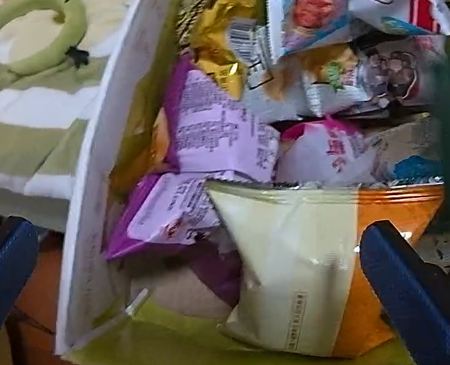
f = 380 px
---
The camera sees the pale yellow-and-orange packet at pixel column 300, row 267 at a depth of 15.9 centimetres.
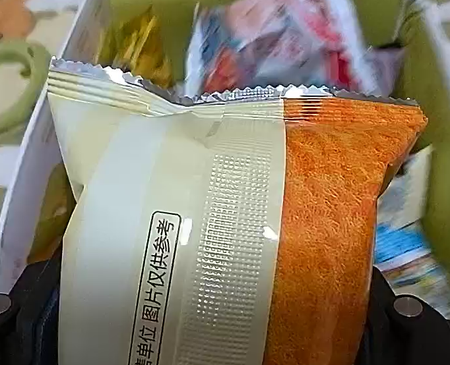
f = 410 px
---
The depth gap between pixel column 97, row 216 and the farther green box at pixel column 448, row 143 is 14.8 centimetres.
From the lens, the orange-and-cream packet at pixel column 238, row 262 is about 7.8 centimetres away.
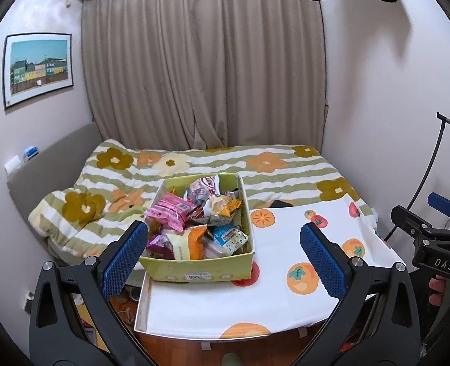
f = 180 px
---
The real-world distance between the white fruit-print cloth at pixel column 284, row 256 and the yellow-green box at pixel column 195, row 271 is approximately 24.2 centimetres.
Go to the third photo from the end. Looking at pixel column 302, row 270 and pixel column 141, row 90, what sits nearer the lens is pixel column 302, row 270.
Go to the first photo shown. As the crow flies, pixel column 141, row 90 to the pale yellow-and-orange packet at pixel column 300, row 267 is 12.4 centimetres.
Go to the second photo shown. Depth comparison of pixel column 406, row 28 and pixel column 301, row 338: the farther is pixel column 406, row 28.
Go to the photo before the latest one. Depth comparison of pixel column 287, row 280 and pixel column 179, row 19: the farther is pixel column 179, row 19.
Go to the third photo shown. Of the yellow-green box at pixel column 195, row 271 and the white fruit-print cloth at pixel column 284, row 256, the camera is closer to the yellow-green box.
